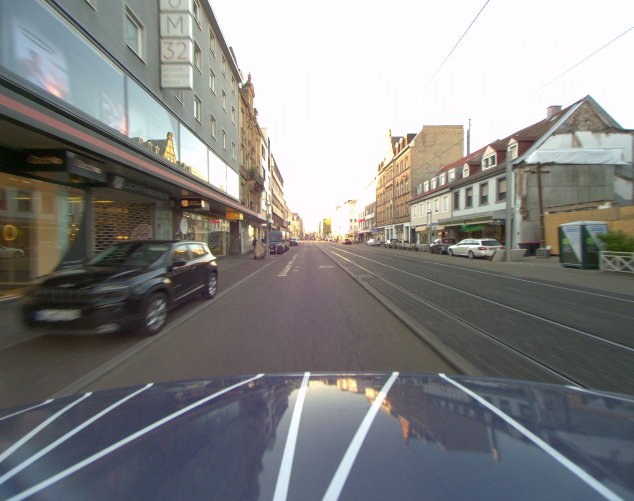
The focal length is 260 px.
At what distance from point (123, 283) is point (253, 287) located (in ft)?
17.2

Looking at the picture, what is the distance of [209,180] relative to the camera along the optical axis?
15.5m

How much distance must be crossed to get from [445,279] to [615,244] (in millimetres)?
8448

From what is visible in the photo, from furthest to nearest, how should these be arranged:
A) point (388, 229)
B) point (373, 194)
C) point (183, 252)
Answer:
point (373, 194), point (388, 229), point (183, 252)

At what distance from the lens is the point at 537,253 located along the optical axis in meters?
19.1

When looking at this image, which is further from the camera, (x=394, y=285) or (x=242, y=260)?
(x=242, y=260)

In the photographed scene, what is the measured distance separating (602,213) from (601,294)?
11115 millimetres

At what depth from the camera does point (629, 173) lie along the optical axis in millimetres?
21106

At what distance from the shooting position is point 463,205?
2830cm

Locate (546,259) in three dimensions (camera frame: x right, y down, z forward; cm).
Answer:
(1534, 60, 1823)

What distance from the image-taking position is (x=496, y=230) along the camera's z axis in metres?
25.3

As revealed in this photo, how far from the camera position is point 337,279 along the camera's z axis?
34.1 ft

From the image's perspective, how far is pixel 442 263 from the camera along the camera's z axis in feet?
50.6

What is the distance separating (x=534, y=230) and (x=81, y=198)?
90.3 feet

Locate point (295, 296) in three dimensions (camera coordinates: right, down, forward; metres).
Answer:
(-0.66, 1.32, 7.69)

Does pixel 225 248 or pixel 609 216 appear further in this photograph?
pixel 225 248

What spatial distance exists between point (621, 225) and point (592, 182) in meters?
8.99

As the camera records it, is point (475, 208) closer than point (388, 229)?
Yes

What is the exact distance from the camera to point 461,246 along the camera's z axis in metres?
21.2

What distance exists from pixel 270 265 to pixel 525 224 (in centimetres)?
1965

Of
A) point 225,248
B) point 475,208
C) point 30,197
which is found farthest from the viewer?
point 475,208

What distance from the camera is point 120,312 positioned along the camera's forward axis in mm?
3570

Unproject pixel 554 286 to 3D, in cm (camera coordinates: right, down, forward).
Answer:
(740, 112, 854)
